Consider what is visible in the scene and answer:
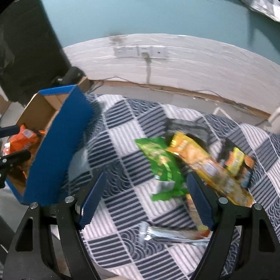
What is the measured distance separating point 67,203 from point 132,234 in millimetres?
208

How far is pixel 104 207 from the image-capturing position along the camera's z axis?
247 mm

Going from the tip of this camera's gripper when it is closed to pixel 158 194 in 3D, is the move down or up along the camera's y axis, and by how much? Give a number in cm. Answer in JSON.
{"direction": "down", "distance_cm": 5.6}

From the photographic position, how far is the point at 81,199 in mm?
75

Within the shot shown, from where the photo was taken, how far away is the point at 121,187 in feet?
0.875

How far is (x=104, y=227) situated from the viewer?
225 mm

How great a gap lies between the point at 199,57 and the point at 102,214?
2.606 feet

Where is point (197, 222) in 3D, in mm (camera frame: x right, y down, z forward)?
(95, 141, 178)

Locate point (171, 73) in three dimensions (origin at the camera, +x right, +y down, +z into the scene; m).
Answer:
(0.197, -0.416, 0.745)

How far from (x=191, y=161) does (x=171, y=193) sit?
64mm

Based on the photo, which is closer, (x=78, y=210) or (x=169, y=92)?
(x=78, y=210)

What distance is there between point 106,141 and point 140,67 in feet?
2.244

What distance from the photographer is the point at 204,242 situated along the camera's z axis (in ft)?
0.556

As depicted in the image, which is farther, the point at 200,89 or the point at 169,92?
the point at 169,92

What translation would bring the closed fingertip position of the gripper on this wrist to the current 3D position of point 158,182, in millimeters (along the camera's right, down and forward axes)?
(24, 36, 87)

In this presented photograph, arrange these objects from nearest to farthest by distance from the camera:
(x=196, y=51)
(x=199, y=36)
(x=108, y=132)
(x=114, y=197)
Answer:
(x=114, y=197) < (x=108, y=132) < (x=199, y=36) < (x=196, y=51)

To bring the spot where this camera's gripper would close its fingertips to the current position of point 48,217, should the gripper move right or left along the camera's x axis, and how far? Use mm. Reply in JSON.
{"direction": "left", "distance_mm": 66}

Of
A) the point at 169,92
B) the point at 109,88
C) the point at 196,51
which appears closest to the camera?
the point at 196,51

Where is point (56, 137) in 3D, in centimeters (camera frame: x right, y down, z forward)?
(-18.6, -0.6, 25.7)

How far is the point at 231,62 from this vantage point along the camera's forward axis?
0.491 m

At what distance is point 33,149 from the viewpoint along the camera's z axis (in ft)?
1.035

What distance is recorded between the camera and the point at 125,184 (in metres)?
0.269

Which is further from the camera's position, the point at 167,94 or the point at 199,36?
the point at 167,94

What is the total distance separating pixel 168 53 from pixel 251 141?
634 millimetres

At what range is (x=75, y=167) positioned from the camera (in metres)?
0.296

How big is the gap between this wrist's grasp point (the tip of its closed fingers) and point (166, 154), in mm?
107

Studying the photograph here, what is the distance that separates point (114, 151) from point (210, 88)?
2.426ft
